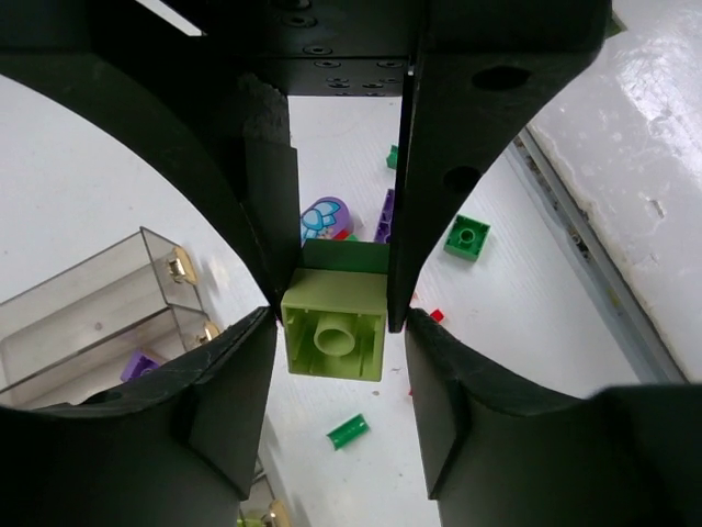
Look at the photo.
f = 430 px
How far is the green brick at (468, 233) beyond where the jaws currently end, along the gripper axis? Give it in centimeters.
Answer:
18.6
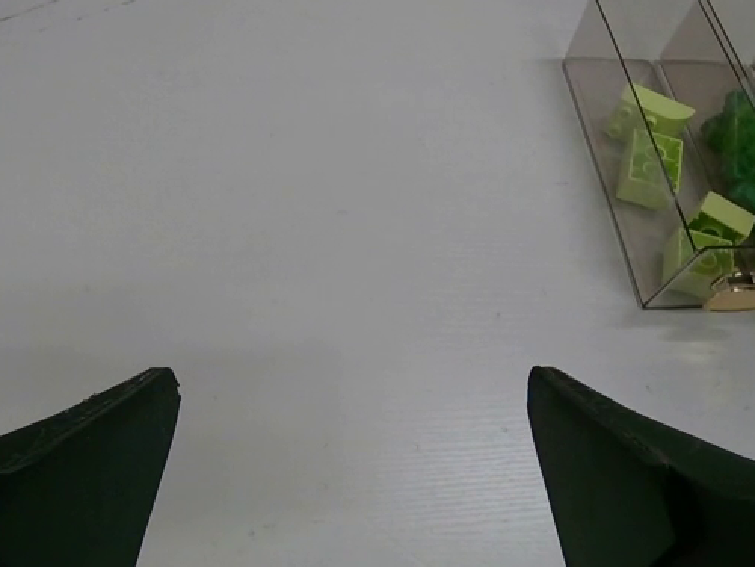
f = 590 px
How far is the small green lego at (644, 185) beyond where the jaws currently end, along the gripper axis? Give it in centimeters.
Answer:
20.0
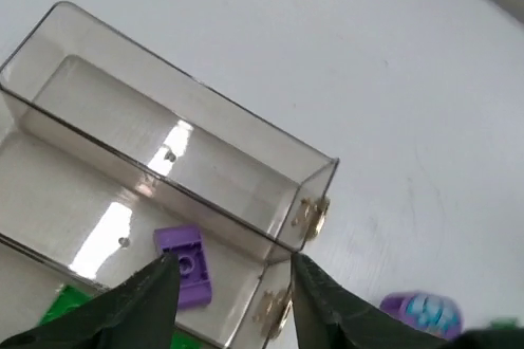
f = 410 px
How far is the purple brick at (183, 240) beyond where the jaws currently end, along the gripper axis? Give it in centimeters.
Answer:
9.5
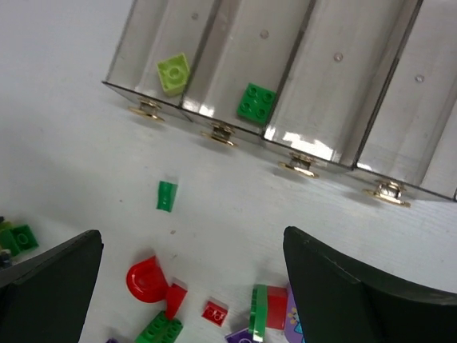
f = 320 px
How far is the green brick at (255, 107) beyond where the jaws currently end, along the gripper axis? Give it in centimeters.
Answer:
18.3
